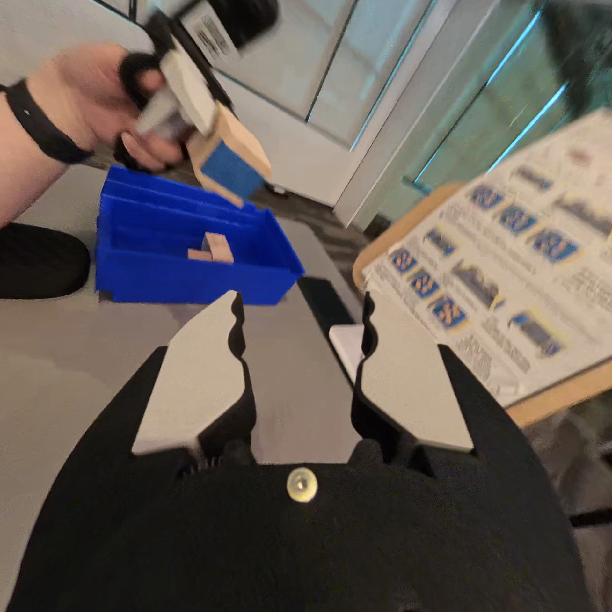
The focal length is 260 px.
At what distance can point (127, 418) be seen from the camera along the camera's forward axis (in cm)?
6.7

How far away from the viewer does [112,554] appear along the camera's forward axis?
0.137 feet

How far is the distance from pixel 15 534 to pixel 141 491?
0.269 m

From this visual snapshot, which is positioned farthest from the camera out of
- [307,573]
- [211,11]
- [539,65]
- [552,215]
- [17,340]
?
[539,65]

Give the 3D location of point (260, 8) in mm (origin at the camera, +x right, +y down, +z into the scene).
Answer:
(-38, -249, 215)

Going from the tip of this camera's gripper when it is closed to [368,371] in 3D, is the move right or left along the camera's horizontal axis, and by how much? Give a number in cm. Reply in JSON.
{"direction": "right", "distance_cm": 2.1}

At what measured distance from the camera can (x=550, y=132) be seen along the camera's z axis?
14.487ft

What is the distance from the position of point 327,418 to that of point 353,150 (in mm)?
3535

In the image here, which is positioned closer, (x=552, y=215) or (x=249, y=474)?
(x=249, y=474)

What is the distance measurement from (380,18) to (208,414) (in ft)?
11.782

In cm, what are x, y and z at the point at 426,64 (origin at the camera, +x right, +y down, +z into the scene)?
(124.8, -250.1, 265.6)

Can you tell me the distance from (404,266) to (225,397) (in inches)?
16.43

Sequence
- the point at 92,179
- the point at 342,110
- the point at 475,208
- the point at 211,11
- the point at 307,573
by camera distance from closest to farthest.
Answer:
the point at 307,573
the point at 211,11
the point at 475,208
the point at 92,179
the point at 342,110

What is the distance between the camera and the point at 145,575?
4.0 cm

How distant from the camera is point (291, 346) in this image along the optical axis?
0.466 meters

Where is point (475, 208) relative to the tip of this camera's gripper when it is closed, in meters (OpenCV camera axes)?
(0.260, -0.142, 0.246)

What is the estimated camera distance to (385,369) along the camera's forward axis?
81mm

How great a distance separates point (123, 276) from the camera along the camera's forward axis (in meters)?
0.327

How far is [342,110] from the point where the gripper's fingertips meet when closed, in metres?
3.468

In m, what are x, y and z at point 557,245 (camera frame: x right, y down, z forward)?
(0.320, -0.076, 0.327)

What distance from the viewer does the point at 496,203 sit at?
0.379m

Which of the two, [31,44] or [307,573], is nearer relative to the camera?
[307,573]

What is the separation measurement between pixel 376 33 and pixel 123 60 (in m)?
3.390

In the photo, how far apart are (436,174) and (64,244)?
493.2 centimetres

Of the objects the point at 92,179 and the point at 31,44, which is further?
the point at 31,44

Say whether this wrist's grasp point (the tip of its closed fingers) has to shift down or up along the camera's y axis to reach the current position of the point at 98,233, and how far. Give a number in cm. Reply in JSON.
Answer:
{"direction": "up", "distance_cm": 9.5}

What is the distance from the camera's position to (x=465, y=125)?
3.629 m
